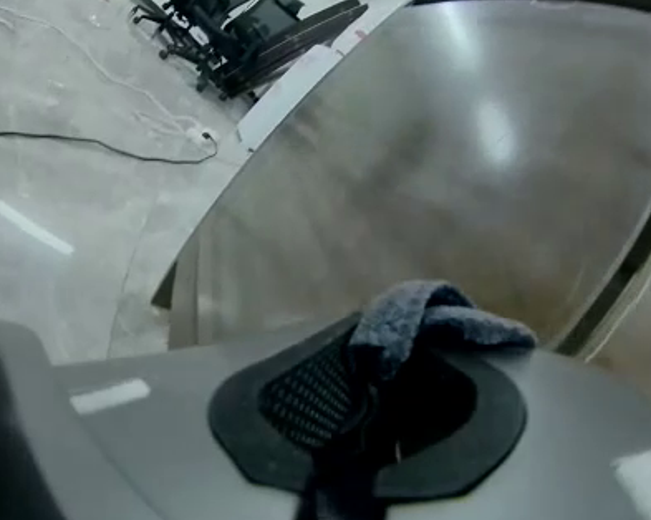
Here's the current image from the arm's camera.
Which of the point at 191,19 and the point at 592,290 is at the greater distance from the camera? the point at 191,19
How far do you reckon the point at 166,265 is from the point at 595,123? 26.0 inches
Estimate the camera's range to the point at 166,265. 20.6 inches
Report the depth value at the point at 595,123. 2.3 inches
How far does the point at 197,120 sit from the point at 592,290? 60.1 inches
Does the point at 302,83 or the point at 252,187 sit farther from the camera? the point at 302,83
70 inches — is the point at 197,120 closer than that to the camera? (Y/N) Y
